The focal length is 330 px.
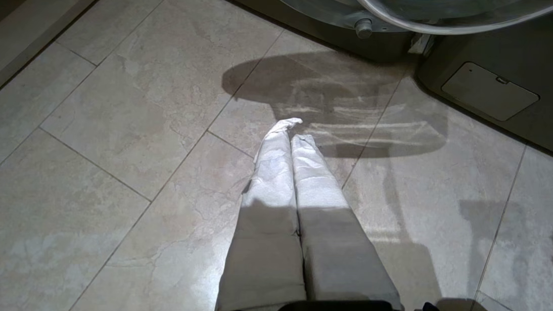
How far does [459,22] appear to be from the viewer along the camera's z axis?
37.6 centimetres

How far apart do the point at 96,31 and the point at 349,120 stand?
70.4cm

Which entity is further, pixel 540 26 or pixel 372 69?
pixel 372 69

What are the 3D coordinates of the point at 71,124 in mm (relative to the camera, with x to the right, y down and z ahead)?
(-487, -74, 751)

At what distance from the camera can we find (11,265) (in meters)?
0.629

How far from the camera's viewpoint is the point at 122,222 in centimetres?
67.8

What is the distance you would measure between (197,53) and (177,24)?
0.380 ft

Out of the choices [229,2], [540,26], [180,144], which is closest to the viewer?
[540,26]

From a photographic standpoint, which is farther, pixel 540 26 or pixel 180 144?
pixel 180 144

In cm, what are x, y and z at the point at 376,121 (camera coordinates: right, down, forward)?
(24.2, -8.2, 81.8)

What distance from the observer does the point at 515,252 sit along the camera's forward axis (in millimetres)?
725

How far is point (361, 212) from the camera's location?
73.1 cm

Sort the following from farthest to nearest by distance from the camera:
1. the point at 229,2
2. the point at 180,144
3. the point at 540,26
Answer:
the point at 229,2 → the point at 180,144 → the point at 540,26

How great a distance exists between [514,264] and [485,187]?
0.168 metres

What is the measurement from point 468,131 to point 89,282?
0.917 metres

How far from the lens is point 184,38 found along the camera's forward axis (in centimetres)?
86.8

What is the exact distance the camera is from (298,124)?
0.798 m

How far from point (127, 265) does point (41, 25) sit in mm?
645

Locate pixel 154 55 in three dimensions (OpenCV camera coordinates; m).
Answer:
(-0.319, -0.259, 0.841)

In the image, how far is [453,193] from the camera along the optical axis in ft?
2.505

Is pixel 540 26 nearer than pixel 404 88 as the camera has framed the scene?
Yes

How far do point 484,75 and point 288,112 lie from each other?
1.398 feet

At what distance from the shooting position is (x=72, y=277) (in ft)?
2.068
